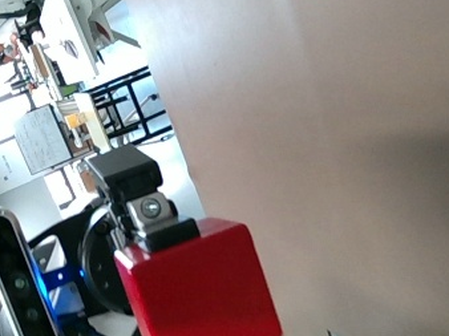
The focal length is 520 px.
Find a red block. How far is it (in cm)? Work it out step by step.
Position in the image: (198, 296)
Edges: (138, 321), (263, 276)
Size in pixels = √((263 - 138)² + (321 - 276)²) = 133 px
Actual size ≈ 6.4 cm
Depth = focal length × actual size / size in pixels = 520 × 6.4 / 133 = 25.0 cm
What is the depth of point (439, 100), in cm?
46.6
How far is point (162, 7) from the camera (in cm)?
107.3
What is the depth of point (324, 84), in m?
0.632
